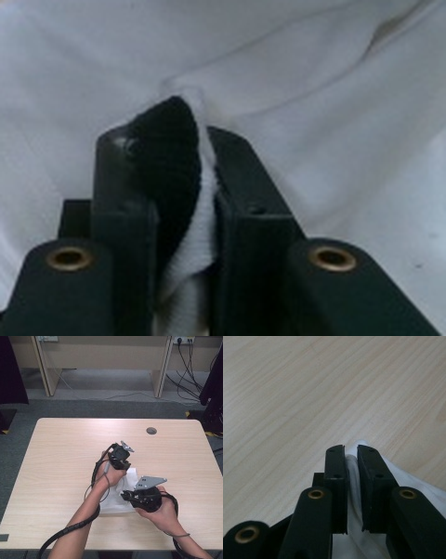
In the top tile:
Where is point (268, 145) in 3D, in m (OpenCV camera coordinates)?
(0.009, -0.005, 0.125)

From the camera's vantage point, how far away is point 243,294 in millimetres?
81

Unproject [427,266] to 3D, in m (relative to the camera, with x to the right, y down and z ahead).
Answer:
(0.054, 0.027, 0.165)

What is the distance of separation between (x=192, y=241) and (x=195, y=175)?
1.1cm

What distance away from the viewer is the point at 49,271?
0.218ft

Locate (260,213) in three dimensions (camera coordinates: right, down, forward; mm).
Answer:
(5, 6, 80)

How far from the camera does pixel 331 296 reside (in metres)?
0.07

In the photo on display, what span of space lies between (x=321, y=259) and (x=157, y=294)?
0.079ft

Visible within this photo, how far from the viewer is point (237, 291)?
8.0cm

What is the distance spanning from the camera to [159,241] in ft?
0.28

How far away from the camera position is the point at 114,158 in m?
0.09

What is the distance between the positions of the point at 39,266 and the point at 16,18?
154mm

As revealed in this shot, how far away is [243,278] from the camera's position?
8.0cm

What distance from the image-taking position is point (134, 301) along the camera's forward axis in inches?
3.03

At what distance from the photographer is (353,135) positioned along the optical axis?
135 mm
